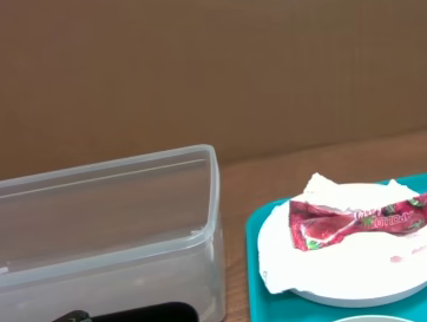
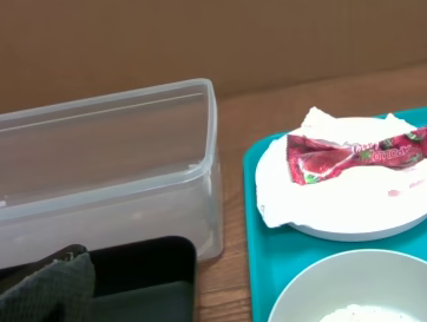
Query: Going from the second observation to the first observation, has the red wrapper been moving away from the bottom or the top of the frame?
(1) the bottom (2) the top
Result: (2) the top
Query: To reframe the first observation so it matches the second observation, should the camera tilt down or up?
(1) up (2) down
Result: (2) down
